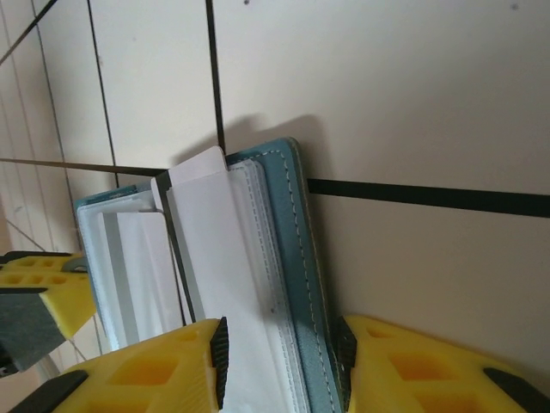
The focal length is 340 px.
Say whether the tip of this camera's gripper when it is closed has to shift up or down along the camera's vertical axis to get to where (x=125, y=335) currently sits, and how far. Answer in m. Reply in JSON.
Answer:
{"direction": "down", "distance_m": 0.028}

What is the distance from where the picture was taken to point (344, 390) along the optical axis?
8.9 centimetres

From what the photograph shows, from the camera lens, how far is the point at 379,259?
0.083 m

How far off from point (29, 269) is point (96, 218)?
9.3 cm

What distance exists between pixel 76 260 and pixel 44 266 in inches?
0.80

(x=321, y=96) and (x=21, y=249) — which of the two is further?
(x=21, y=249)

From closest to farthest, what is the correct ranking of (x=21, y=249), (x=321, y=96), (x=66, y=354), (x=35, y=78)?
(x=321, y=96)
(x=35, y=78)
(x=66, y=354)
(x=21, y=249)

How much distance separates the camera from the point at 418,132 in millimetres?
70

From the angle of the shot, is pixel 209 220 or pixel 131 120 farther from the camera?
pixel 131 120

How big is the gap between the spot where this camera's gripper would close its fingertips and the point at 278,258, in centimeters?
2.1

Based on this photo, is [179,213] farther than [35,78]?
No

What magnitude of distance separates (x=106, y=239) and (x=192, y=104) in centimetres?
8.0

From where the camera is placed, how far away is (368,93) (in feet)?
0.250

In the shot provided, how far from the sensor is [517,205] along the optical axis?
2.39 inches

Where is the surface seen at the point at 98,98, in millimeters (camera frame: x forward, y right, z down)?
(185, -97, -61)

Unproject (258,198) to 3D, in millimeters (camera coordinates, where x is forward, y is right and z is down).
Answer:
(93, -4, -3)

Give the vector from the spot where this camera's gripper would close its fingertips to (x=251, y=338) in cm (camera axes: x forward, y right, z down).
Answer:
(1.5, -1.0, 0.7)

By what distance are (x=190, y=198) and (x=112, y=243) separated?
0.068 m

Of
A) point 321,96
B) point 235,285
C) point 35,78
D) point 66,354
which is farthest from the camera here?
point 66,354

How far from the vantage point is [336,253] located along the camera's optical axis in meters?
0.092

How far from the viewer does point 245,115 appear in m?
0.106

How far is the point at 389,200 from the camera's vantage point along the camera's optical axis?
78mm

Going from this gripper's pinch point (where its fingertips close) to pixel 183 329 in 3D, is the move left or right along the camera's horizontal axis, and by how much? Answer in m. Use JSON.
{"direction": "left", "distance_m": 0.024}

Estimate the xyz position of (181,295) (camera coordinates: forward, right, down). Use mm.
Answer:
(133, -37, 34)

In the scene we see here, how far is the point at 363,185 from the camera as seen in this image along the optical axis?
0.082 meters

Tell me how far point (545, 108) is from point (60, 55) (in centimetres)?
25.5
